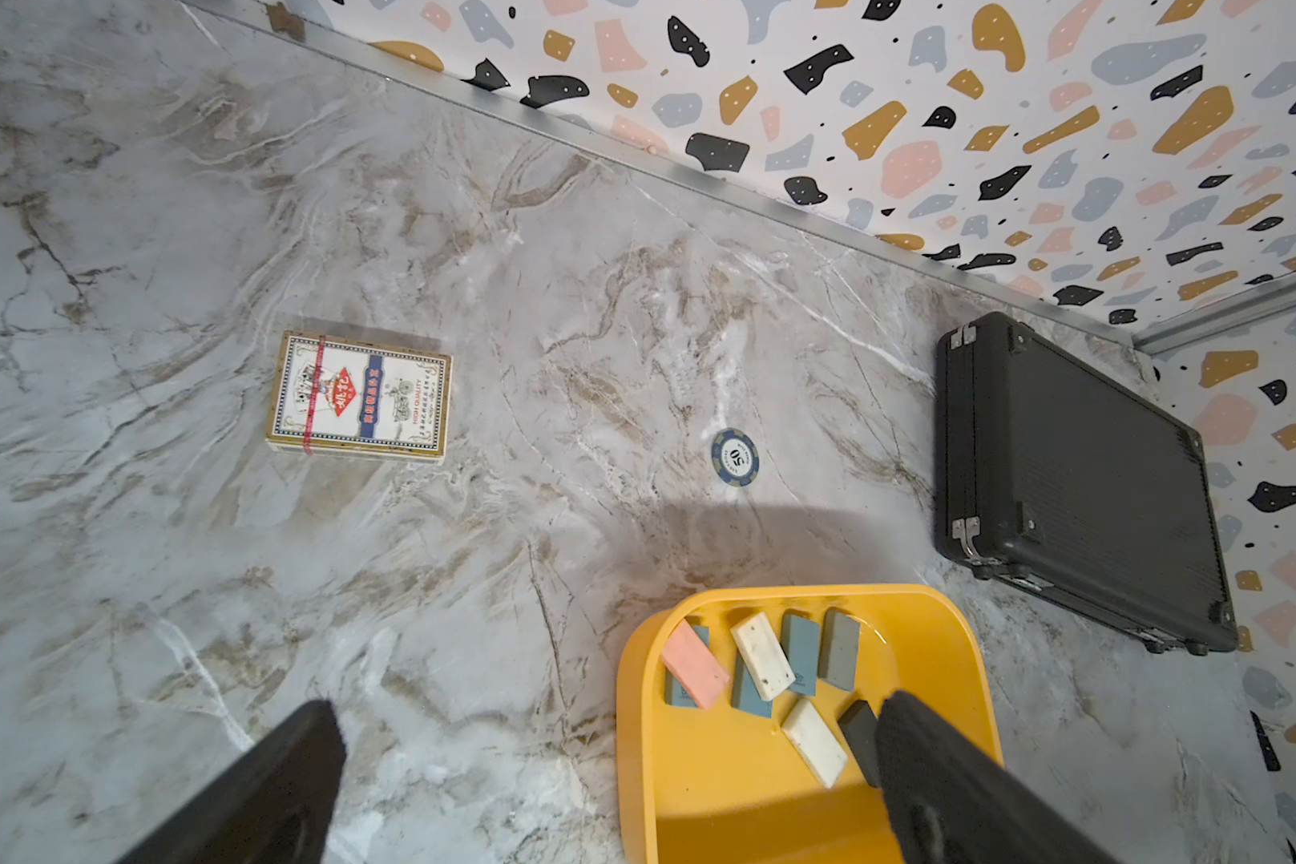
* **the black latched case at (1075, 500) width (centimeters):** 30.4
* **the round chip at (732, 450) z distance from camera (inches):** 15.6
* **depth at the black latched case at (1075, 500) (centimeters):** 43.5
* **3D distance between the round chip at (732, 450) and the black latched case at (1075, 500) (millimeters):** 291
